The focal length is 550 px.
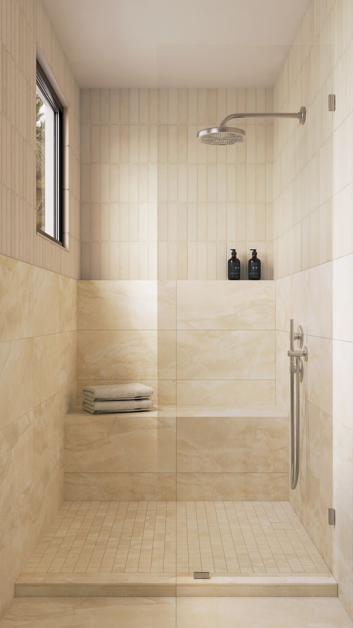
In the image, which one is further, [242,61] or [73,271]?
[73,271]

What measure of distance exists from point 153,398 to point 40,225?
49.1 inches

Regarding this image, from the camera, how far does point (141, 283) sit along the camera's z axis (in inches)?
150

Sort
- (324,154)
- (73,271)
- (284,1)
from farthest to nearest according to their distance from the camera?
(73,271) > (284,1) > (324,154)

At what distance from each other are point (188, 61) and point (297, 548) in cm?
196

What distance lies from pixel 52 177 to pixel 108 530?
6.80 ft

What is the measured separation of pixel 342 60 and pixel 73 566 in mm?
2386

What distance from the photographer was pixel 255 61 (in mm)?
2340

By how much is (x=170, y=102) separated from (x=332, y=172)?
69 centimetres

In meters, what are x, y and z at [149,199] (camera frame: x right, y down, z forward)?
(-0.19, -0.81, 3.85)

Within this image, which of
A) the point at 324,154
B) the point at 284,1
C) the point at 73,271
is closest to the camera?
the point at 324,154

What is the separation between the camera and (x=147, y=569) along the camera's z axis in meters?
2.40

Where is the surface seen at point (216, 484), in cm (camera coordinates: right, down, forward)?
(16, 70, 227)

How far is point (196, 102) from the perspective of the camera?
2.14 meters

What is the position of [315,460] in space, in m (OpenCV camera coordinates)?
(0.55, 0.58, 2.16)

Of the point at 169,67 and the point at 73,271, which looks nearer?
the point at 169,67

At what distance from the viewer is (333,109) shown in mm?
2104

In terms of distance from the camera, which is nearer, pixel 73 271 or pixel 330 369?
pixel 330 369

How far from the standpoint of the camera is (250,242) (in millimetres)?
2289

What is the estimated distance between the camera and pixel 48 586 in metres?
2.30

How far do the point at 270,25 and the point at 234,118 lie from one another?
1.29m

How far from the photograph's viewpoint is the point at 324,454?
2.14 m

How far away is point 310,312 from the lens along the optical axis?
216 centimetres
